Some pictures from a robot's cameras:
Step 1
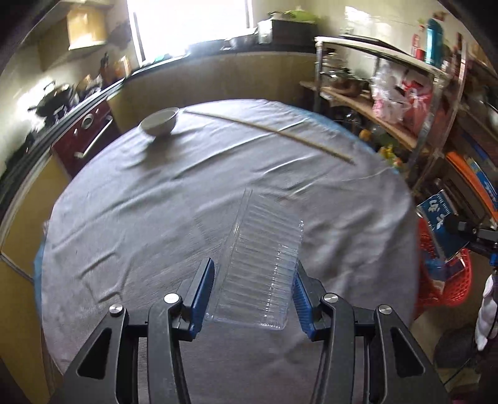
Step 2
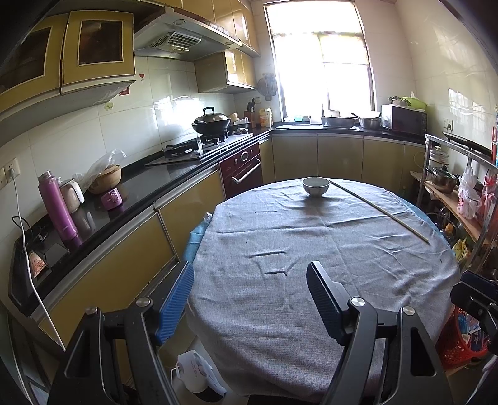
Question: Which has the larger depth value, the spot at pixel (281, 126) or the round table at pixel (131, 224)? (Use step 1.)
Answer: The spot at pixel (281, 126)

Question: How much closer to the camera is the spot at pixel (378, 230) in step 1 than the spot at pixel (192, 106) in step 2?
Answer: 1211 millimeters

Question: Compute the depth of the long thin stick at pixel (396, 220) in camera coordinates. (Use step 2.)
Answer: Roughly 517 millimeters

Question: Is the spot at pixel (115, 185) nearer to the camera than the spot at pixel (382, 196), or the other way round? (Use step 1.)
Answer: The spot at pixel (382, 196)

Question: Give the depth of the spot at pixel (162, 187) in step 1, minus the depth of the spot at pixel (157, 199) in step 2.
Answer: -249 millimeters

